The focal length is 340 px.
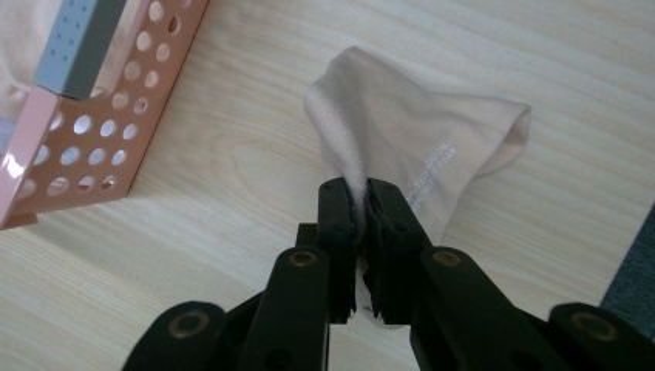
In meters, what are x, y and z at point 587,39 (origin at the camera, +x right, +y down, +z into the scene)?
(0.133, -0.074, 0.169)

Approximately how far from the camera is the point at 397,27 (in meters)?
0.18

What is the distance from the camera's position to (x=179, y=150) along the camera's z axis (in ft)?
0.65

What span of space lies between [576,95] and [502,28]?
0.167 feet

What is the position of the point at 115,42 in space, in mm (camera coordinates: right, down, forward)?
(-109, -73, 171)

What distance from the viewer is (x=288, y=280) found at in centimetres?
6.6

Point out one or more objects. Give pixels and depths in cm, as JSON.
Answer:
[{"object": "beige sock", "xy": [417, 132], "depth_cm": 17.5}, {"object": "pink basket", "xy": [85, 132], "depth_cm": 14.7}]

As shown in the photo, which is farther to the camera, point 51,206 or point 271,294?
point 51,206

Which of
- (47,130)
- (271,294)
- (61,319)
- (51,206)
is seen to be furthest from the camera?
(61,319)

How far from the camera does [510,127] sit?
0.17 meters

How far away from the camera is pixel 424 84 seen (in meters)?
0.18

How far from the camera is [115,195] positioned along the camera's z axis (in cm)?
18.8

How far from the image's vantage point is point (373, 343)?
18.7 centimetres

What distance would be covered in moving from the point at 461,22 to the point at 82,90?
0.18m

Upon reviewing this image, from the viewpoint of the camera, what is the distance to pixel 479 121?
0.17 m

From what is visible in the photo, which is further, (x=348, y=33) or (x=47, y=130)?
(x=348, y=33)

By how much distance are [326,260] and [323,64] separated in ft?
0.46

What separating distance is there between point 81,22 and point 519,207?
0.21 metres
